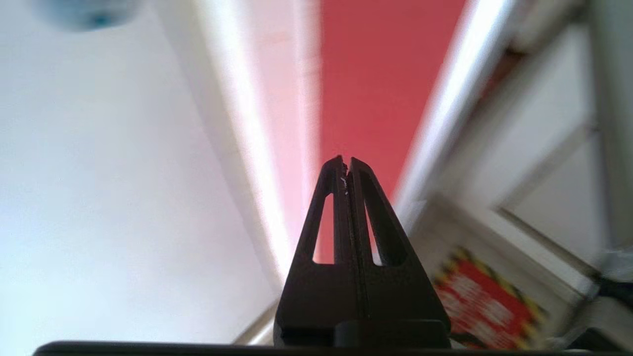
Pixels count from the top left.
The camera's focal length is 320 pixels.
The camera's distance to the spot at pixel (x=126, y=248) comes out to 15 in.
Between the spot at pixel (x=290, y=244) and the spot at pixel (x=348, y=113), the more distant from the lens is the spot at pixel (x=290, y=244).
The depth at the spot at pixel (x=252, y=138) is 17 in.
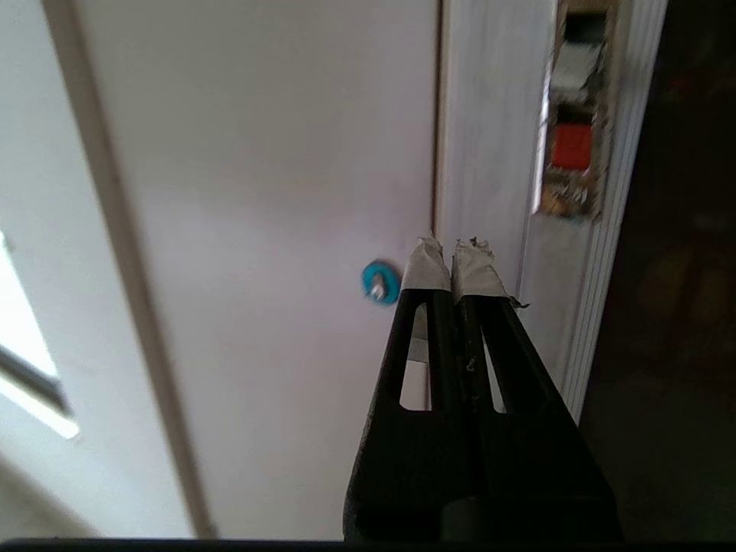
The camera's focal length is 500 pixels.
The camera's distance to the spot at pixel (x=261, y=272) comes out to 25 in.
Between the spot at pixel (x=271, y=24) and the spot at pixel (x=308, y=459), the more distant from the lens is the spot at pixel (x=308, y=459).
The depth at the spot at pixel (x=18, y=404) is 57 in.
